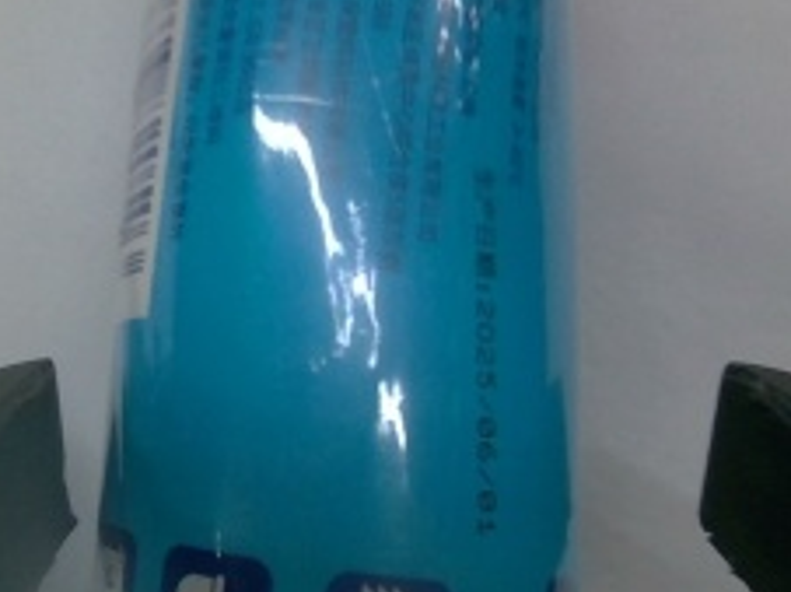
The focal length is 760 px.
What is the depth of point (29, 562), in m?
0.085
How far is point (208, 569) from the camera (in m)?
0.076
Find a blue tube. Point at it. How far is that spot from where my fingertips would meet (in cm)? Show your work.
Where the fingertips would meet: at (373, 404), depth ~ 11.2 cm
Blue tube: at (334, 516), depth ~ 7.4 cm
Ahead = object depth - fingertip depth = 7.4 - 11.2 = -3.8 cm
Right of the fingertips ~ -0.7 cm
Down from the fingertips ~ 0.8 cm
Total distance = sqrt(ahead**2 + right**2 + down**2) = sqrt((-3.8)**2 + (-0.7)**2 + 0.8**2) = 3.9 cm
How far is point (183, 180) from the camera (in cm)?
8.3
